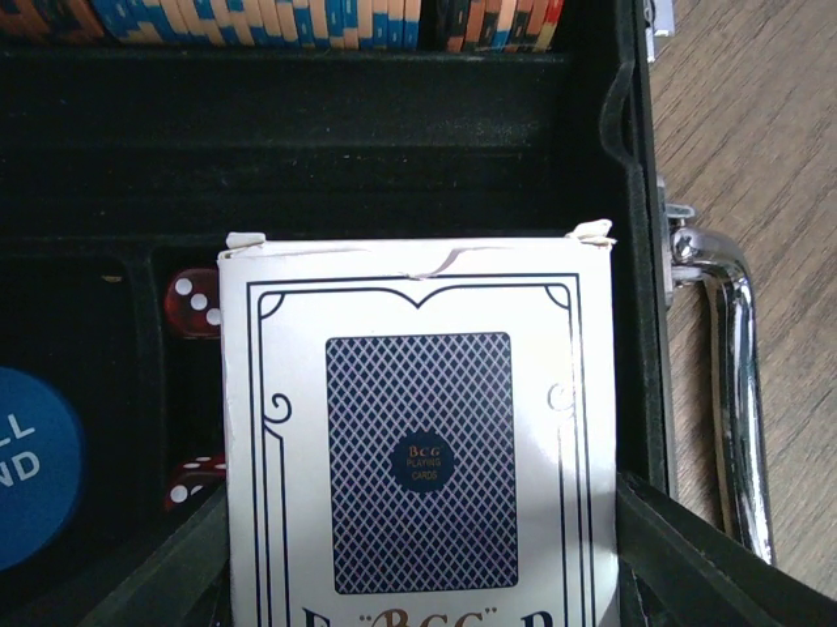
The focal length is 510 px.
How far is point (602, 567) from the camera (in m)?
0.080
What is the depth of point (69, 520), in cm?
12.1
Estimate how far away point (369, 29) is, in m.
0.114
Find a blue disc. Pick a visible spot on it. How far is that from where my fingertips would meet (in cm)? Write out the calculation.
Where the fingertips would meet: pixel (427, 504), depth ≈ 9.5 cm
Blue disc: pixel (42, 440), depth ≈ 11.9 cm
Ahead = object depth - fingertip depth = 11.9 - 9.5 = 2.4 cm
Right of the fingertips ≈ -9.0 cm
Down from the fingertips ≈ -0.6 cm
Total distance = sqrt(ahead^2 + right^2 + down^2) = sqrt(2.4^2 + (-9.0)^2 + (-0.6)^2) = 9.3 cm
